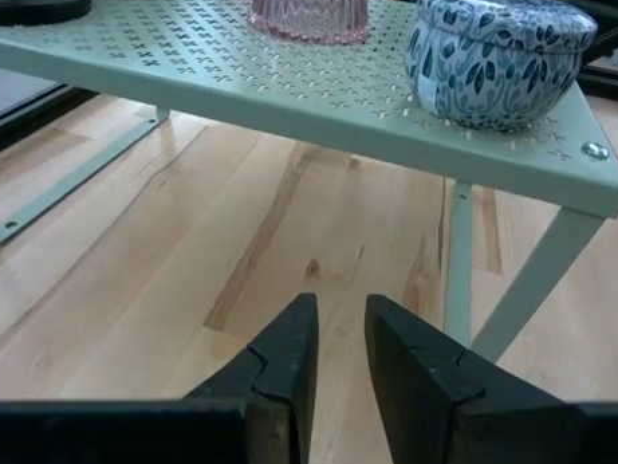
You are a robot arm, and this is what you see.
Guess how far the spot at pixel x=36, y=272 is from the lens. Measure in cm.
The spot at pixel x=36, y=272 sits about 24.3 cm away.

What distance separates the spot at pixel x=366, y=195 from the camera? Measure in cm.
Around 32.2 cm.

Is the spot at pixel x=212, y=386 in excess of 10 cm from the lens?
no

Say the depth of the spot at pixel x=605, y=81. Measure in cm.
It's about 52.5 cm away.

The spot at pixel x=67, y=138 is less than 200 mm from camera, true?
no

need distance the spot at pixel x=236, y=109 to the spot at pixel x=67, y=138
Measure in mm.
Roughly 261 mm.

